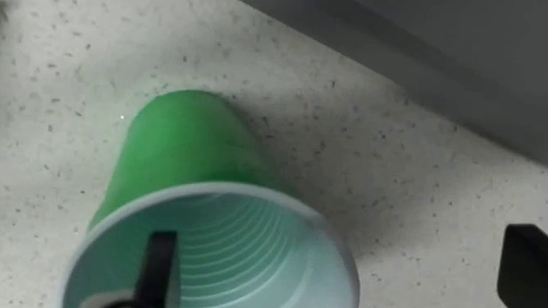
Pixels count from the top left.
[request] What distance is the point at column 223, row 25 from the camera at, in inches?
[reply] 10.0 inches
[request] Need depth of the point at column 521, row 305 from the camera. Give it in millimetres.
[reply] 155 millimetres
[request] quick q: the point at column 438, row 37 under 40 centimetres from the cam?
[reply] Yes
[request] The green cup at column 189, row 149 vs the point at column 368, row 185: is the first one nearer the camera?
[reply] Yes
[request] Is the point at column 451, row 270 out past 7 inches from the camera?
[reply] Yes
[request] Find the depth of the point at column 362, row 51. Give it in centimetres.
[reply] 26.6 centimetres
